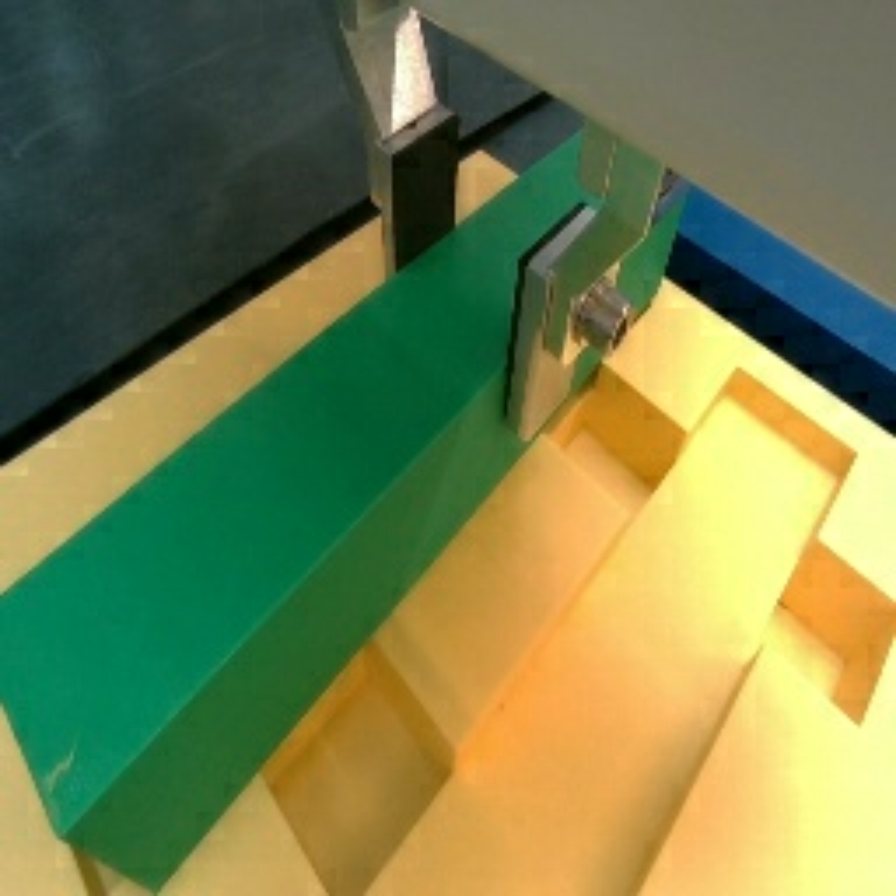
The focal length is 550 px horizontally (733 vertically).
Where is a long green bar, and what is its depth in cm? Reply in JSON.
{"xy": [152, 666], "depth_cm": 8.8}
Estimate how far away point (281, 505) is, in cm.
10.4
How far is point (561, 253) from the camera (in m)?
0.109
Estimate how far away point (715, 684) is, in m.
0.140
